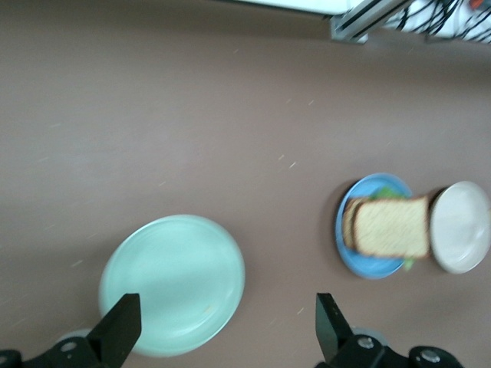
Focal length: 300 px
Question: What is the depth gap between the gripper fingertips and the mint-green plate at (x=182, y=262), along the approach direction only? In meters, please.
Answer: 0.283 m

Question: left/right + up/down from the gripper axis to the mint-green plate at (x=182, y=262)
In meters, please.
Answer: 0.089 m to the left / 0.078 m down

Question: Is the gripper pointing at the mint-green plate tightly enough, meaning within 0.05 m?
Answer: No

